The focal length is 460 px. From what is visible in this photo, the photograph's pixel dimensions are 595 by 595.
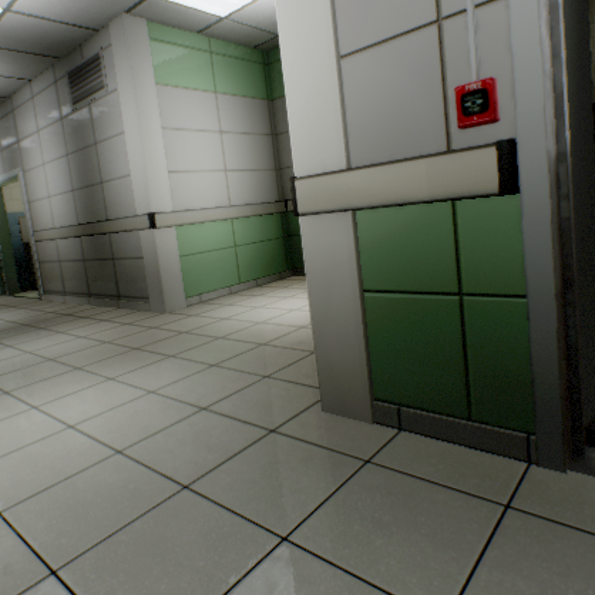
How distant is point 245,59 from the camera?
5.95 meters

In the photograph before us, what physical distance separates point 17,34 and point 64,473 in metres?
5.02

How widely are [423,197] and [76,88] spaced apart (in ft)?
17.9

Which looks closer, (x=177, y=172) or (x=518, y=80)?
(x=518, y=80)

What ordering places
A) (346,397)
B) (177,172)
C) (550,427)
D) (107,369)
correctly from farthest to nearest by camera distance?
1. (177,172)
2. (107,369)
3. (346,397)
4. (550,427)

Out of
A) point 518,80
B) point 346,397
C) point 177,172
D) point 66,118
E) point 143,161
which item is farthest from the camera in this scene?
point 66,118

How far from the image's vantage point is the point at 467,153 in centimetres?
159

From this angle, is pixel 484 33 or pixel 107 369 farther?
pixel 107 369

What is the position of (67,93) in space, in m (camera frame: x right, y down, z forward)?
(-3.03, -2.70, 5.59)

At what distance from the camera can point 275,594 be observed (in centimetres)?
128

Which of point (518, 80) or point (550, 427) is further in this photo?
point (550, 427)

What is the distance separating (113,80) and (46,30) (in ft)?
2.82

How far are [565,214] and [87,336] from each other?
4178 millimetres

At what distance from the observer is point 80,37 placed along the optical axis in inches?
195

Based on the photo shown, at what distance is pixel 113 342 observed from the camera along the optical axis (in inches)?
162

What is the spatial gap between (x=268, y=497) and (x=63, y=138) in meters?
5.99

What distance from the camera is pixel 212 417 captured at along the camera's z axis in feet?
7.78

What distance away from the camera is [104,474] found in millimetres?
1935

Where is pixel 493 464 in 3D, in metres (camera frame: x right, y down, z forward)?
(0.70, 0.60, 1.77)

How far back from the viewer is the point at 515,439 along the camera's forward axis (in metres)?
1.77

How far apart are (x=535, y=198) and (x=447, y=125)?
40 centimetres

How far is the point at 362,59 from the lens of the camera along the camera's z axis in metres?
1.79

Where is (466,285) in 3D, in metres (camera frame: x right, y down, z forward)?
(0.63, -0.06, 1.76)
